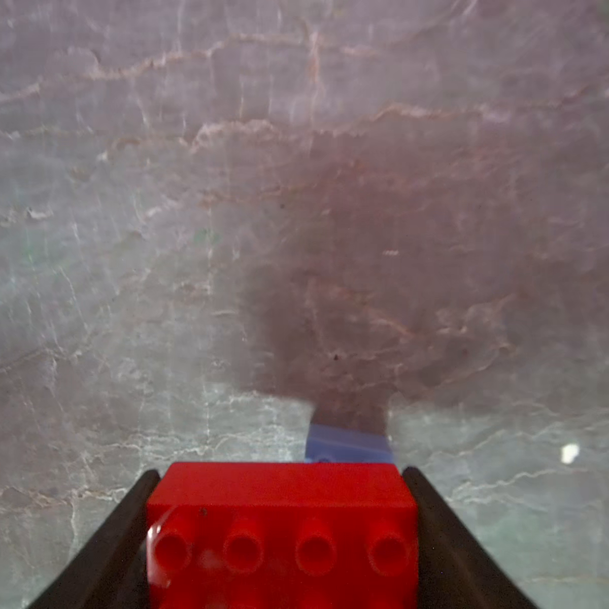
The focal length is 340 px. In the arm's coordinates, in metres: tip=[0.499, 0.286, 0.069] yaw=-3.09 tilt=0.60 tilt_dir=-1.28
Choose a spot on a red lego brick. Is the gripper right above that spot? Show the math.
Red lego brick: pixel (266, 536)
Going straight down, the gripper lands at: (284, 492)
Error right in the image ≈ 0.000 m
Error up in the image ≈ 0.002 m
Image right, in the arm's axes = (cos(yaw), sin(yaw)) = (cos(-3.09), sin(-3.09)) = (-0.999, -0.052)
Image up, in the arm's axes = (-sin(yaw), cos(yaw)) = (0.052, -0.999)
Move = error right × image right + error up × image up = 0.000 × (-0.999, -0.052) + 0.002 × (0.052, -0.999) = (0.000, -0.002) m
Target = tip + move = (0.499, 0.286) + (0.000, -0.002) = (0.499, 0.284) m
Length of the move = √(0.000² + (-0.002)²) = 0.002 m
Lined up (within 0.02 m)? 0.002 < 0.02, so yes
